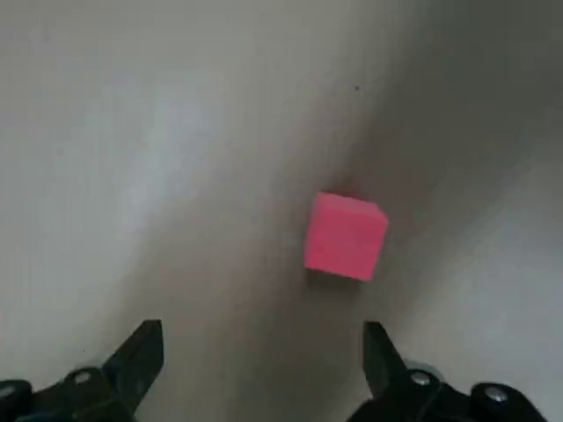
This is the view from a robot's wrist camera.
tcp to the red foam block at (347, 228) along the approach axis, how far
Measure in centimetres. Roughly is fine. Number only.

14

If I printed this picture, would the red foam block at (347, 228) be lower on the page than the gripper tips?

no

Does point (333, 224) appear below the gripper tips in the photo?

no

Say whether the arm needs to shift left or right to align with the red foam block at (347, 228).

right

